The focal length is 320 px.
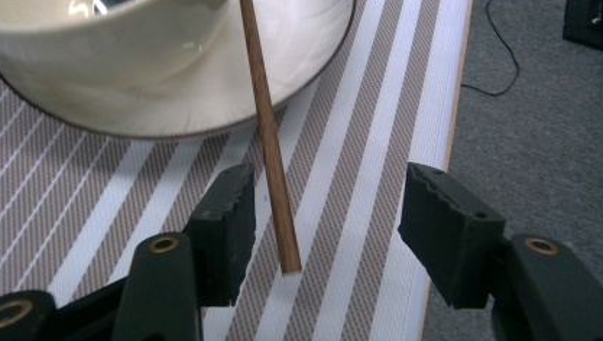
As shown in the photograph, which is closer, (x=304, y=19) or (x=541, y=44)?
(x=304, y=19)

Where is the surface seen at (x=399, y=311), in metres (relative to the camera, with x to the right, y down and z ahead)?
(0.042, 0.061, 0.135)

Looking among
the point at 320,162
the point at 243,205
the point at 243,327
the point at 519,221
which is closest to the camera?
the point at 243,205

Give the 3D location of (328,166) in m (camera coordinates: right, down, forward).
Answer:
(0.014, -0.002, 0.158)

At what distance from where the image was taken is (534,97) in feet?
3.14

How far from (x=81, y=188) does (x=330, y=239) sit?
120 mm

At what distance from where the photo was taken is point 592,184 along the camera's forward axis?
2.855 feet

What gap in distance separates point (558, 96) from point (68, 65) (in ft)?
4.08

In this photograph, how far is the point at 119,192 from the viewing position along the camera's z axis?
0.15 m

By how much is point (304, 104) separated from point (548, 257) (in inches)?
5.06

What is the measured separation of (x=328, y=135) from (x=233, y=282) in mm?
104

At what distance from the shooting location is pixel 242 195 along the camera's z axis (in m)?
0.08

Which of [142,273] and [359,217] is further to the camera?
[359,217]

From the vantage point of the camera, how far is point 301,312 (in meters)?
0.13

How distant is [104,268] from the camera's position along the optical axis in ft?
0.45

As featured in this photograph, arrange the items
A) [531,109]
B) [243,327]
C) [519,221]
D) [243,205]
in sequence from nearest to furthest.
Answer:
1. [243,205]
2. [243,327]
3. [519,221]
4. [531,109]

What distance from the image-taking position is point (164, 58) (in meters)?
0.13

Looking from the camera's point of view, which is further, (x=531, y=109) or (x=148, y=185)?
(x=531, y=109)

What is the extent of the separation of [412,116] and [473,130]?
865 millimetres

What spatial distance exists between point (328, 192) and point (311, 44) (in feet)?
0.26

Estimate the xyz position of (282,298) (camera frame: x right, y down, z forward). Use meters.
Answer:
(-0.008, 0.055, 0.136)

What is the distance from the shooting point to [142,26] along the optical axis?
0.338 feet

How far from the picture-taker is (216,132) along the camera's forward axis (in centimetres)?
12.8
